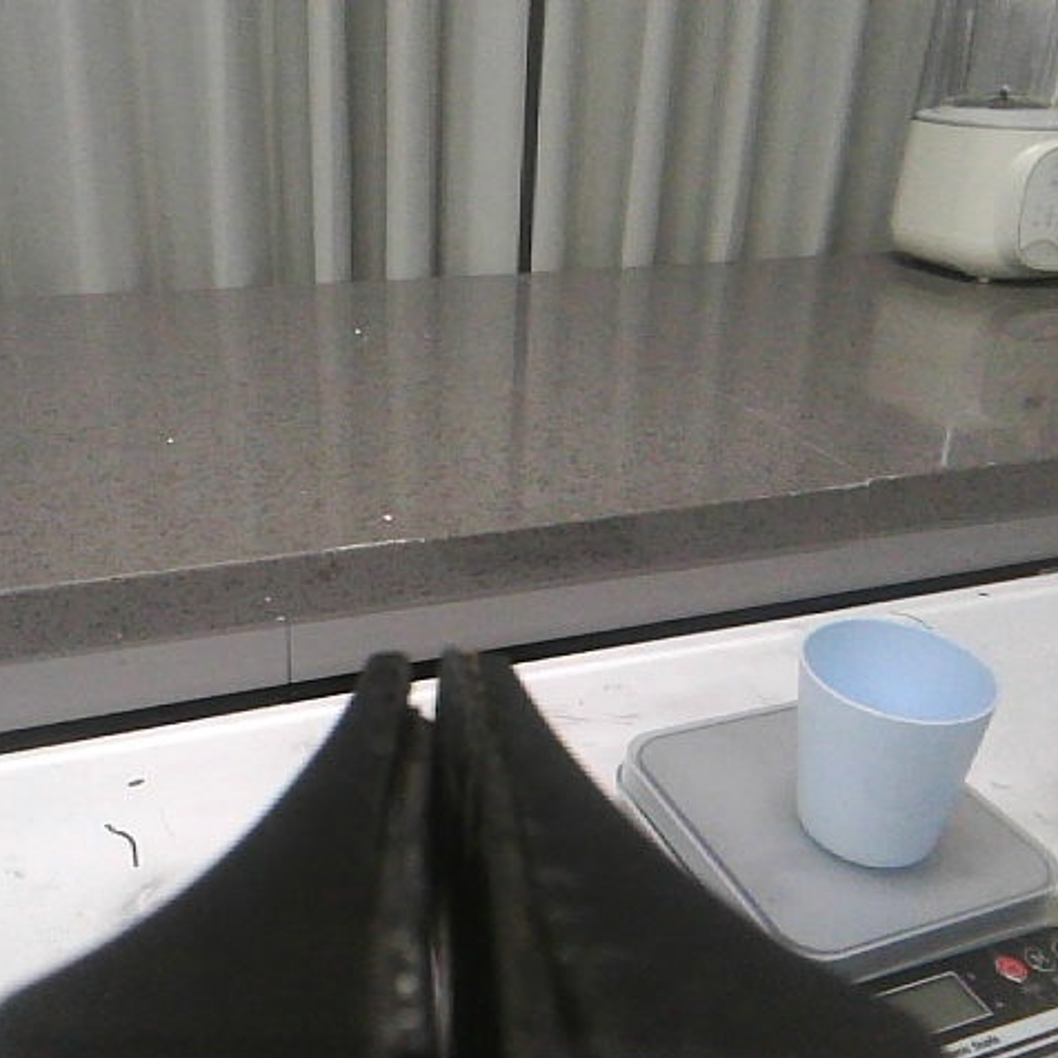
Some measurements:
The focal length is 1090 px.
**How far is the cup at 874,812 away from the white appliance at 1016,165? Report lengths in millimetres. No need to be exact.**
950 millimeters.

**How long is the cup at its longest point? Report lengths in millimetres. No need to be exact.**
102 millimeters.

